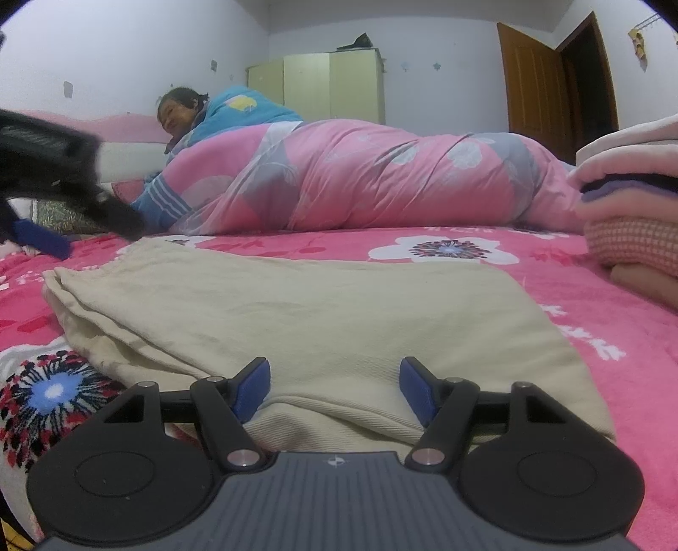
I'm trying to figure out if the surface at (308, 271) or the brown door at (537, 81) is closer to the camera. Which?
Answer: The surface at (308, 271).
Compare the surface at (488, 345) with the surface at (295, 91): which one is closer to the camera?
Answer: The surface at (488, 345).
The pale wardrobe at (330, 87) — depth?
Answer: 1.932 m.
